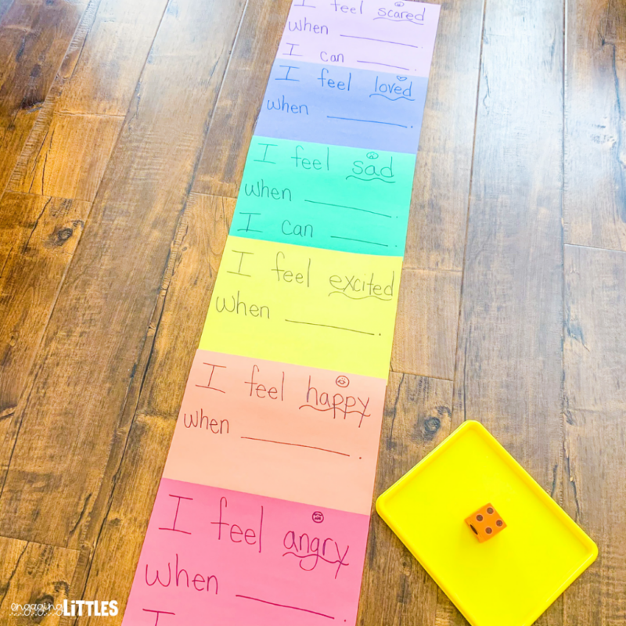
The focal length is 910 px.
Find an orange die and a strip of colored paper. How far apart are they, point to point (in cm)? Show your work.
Orange die: at (486, 523), depth ~ 118.3 cm
Strip of colored paper: at (279, 431), depth ~ 125.6 cm
Offset across the image ~ 29.3 cm
Depth offset = 125.6 - 118.3 = 7.3 cm
Total distance = sqrt(offset across the image**2 + depth offset**2) = sqrt(29.3**2 + 7.3**2) = 30.2 cm
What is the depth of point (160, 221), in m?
1.376
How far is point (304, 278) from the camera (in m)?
1.334
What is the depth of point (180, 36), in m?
1.517
